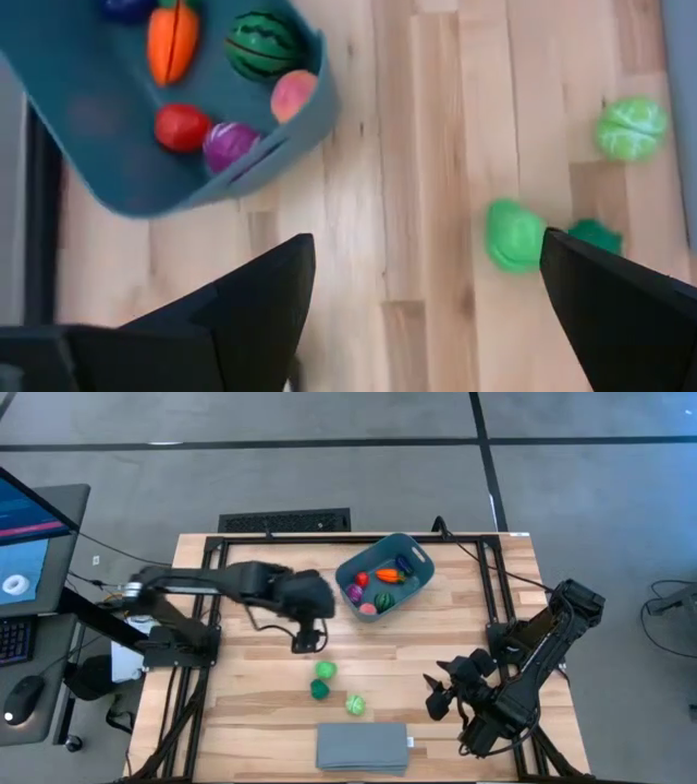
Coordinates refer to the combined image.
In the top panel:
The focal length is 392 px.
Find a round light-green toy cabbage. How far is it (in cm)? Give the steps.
Location: (629, 130)
Edges: (631, 97), (631, 161)
Apparent size = 161 − 97 = 64 px
Real size ≈ 5.0 cm
Distance = focal length × real size / apparent size = 392 × 5.0 / 64 = 30.6 cm
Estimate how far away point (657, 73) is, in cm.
33.8
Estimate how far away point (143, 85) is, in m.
0.380
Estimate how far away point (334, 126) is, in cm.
36.5
